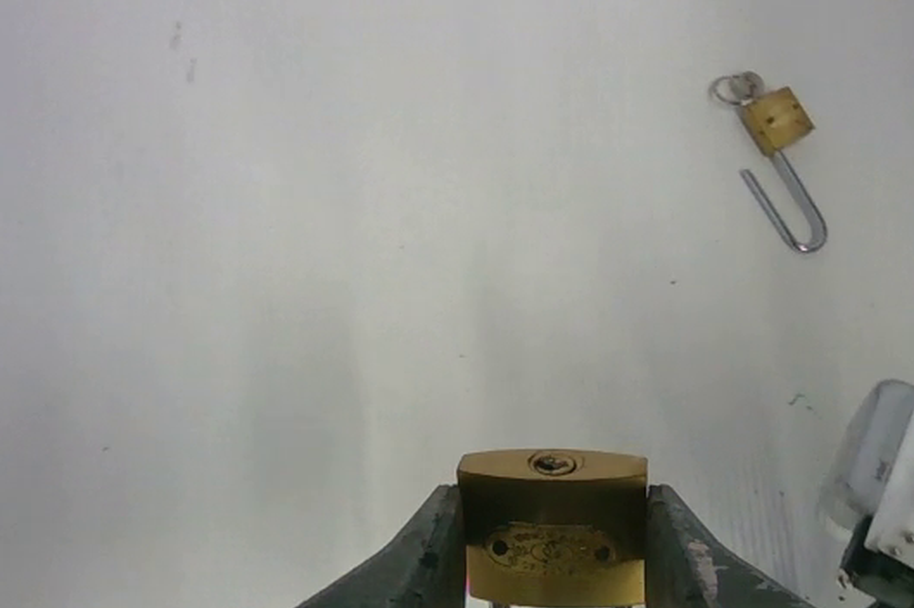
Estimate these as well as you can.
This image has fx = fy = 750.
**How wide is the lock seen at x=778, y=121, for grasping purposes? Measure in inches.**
1.2 inches

